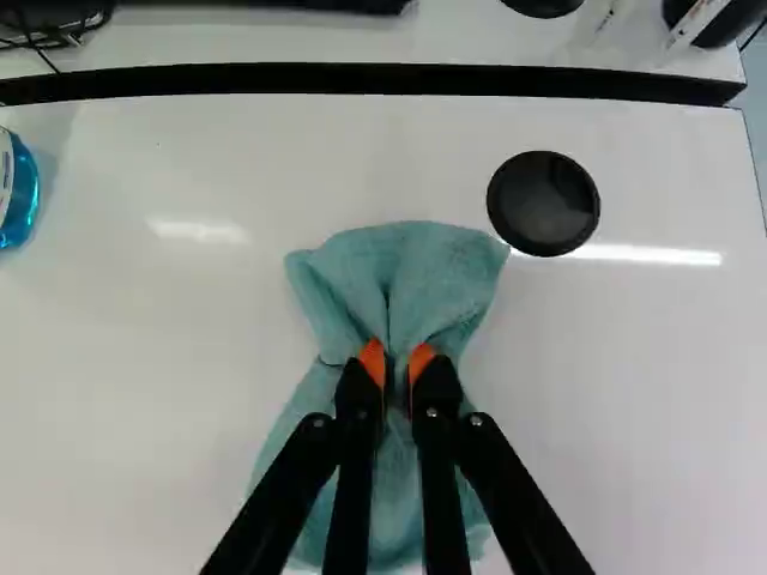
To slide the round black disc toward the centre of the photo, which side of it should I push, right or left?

Right

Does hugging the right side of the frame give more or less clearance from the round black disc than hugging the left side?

Less

